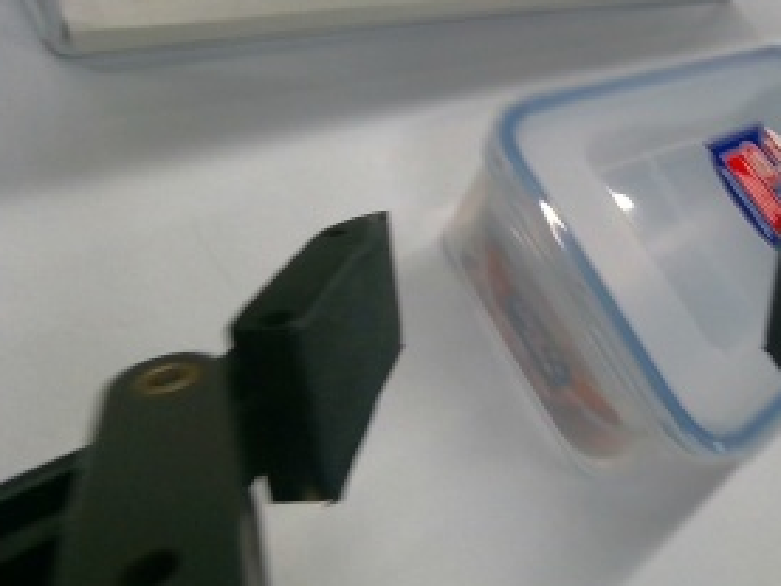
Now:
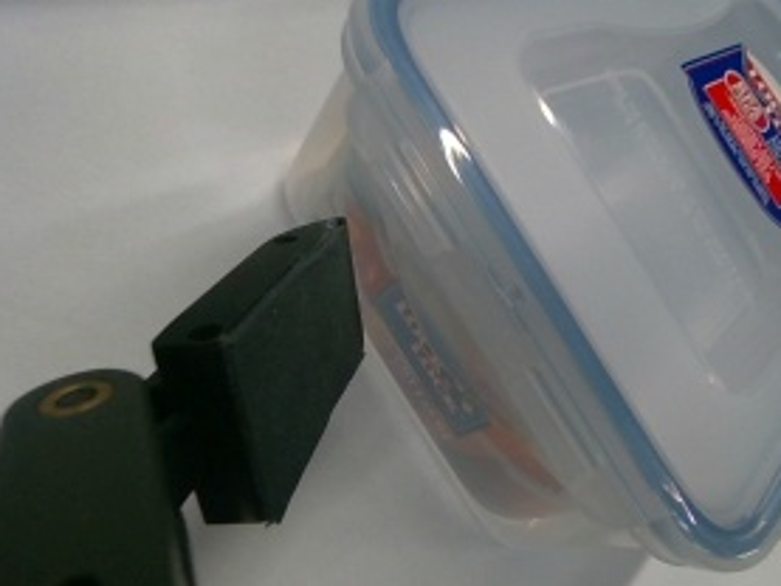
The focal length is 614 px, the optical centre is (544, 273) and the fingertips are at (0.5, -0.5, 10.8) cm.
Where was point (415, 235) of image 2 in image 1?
[526, 260]
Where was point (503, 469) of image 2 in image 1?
[581, 410]
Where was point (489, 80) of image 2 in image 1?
[567, 166]
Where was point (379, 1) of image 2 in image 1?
[502, 125]
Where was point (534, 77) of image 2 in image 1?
[595, 161]
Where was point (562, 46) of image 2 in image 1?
[615, 139]
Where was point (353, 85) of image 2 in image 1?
[489, 173]
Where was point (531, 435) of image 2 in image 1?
[594, 378]
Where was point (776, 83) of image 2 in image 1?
out of view
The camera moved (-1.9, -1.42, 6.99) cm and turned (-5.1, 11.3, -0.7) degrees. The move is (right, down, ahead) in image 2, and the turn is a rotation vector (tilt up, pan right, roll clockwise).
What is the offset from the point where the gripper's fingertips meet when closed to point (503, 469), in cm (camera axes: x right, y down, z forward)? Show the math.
In image 1: (581, 410)
Lens distortion: small
Corrected for the turn = (581, 410) rotated by (5.1, -11.3, 0.7) degrees = (458, 354)
Disparity in y = 354 - 469 = -115 px
Pixels from centre = 354 - 273 = 81 px
Depth = (focal length * move down - pixels from centre * move ahead) / disparity = (614 * (-1.42) - 81 * 6.99) / (-115) = (-871.88 - 566.19) / (-115) = -1438.07 / (-115) = 12.5 cm
Right of the camera = (x - centre x) * depth / focal length = (503 - 544) * 12.5 / 614 = -0.8 cm
Down from the camera = (y - centre y) * depth / focal length = (469 - 273) * 12.5 / 614 = 4.0 cm
Offset = (right, down, depth) - fingertips = (-0.8, 4.0, 12.5) - (0.5, -0.5, 10.8) = (-1.3, 4.5, 1.7) cm
Between the fingers? no
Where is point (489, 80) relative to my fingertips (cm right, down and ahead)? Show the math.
In image 1: (567, 166)
Lens distortion: small
Corrected for the turn = (567, 166) rotated by (5.1, -11.3, 0.7) degrees = (446, 106)
Disparity in x = 446 - 489 = -43 px
Pixels from centre = 446 - 544 = -98 px
Depth = (focal length * move right - pixels from centre * move ahead) / disparity = (614 * (-1.9) - (-98) * 6.99) / (-43) = (-1166.6 - (-685.02)) / (-43) = -481.58 / (-43) = 11.2 cm
Right of the camera = (x - centre x) * depth / focal length = (489 - 544) * 11.2 / 614 = -1.0 cm
Down from the camera = (y - centre y) * depth / focal length = (80 - 273) * 11.2 / 614 = -3.5 cm
Offset = (right, down, depth) - fingertips = (-1.0, -3.5, 11.2) - (0.5, -0.5, 10.8) = (-1.5, -3.0, 0.4) cm
Between the fingers? no
